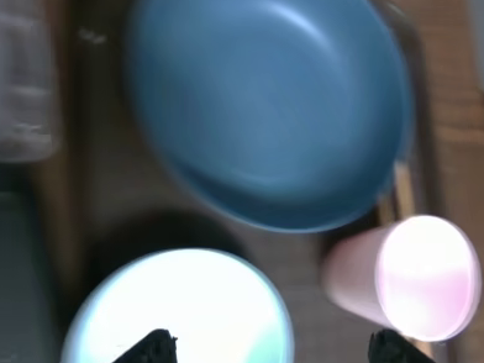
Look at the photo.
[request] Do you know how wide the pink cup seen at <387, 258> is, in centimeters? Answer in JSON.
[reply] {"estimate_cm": 9.8}
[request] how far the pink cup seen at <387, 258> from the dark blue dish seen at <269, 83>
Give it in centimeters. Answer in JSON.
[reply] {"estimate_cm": 16.3}
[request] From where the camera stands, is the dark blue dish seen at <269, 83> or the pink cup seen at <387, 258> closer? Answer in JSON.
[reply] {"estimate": "pink cup"}
